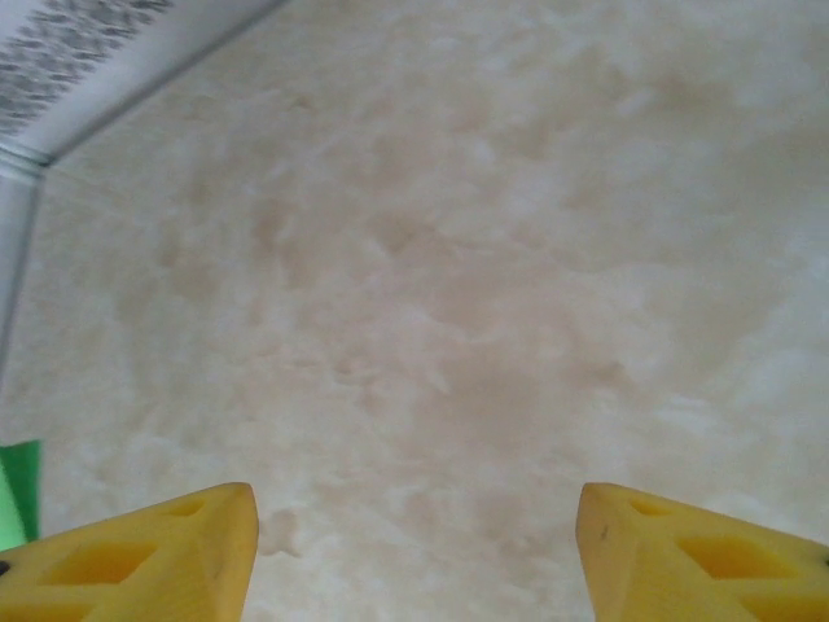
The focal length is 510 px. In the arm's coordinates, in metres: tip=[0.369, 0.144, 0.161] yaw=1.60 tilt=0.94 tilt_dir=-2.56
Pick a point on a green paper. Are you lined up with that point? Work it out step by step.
Green paper: at (18, 459)
Spot straight below the gripper: (625, 491)
Gap right in the image ~ -0.277 m
Gap up in the image ~ 0.015 m
Image right, in the arm's axes = (cos(yaw), sin(yaw)) = (cos(1.60), sin(1.60)) = (-0.029, 1.000)
Image up, in the arm's axes = (-sin(yaw), cos(yaw)) = (-1.000, -0.029)
Move = gap right * image right + gap up * image up = -0.277 * (-0.029, 1.000) + 0.015 * (-1.000, -0.029) = (-0.007, -0.277) m
Target = tip + move = (0.369, 0.144) + (-0.007, -0.277) = (0.362, -0.133) m
Distance to move = sqrt((-0.007)**2 + (-0.277)**2) = 0.277 m
Lined up (within 0.02 m)? 0.277 >= 0.02, so no
